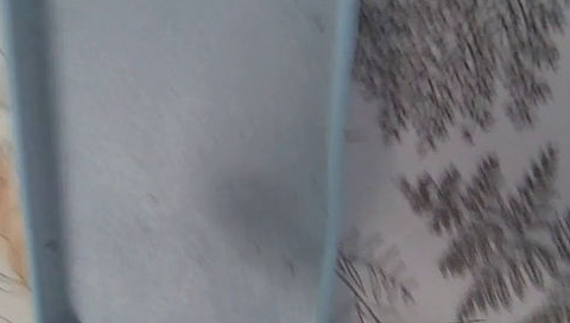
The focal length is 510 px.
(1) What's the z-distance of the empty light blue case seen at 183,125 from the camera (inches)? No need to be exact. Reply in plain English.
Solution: The empty light blue case seen at 183,125 is at a depth of 5 inches.
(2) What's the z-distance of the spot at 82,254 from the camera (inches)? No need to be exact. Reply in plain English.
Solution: The spot at 82,254 is at a depth of 5 inches.
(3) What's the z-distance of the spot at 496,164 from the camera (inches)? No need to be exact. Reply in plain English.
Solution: The spot at 496,164 is at a depth of 4 inches.
